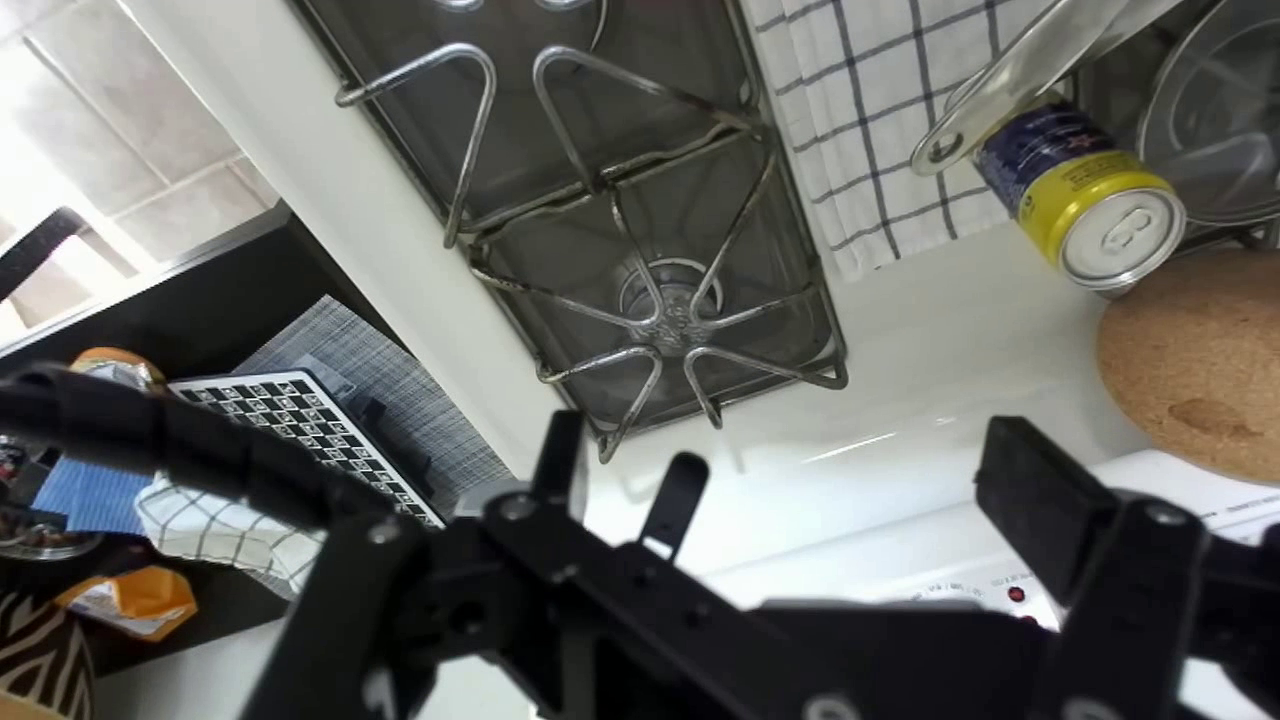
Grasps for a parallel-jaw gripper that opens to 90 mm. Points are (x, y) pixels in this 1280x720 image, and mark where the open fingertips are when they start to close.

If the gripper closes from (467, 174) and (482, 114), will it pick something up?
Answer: No

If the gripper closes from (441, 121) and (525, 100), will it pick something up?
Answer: Yes

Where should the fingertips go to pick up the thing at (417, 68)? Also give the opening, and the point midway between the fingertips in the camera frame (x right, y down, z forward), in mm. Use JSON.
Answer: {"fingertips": [[406, 37], [491, 179]], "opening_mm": 89, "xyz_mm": [-110, -142, 418]}

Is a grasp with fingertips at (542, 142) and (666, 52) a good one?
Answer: Yes

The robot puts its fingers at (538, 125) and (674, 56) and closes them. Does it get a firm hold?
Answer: Yes

